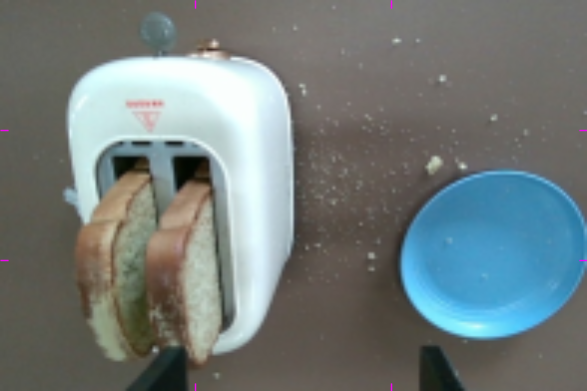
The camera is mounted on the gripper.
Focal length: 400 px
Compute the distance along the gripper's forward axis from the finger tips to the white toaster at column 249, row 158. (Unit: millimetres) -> About 105 millimeters.
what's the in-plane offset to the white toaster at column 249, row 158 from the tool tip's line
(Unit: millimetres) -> 43 millimeters to the left; 83 millimeters up.
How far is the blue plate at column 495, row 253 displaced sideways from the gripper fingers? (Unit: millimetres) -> 194 millimeters to the right.
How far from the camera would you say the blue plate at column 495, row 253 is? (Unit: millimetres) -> About 441 millimeters.
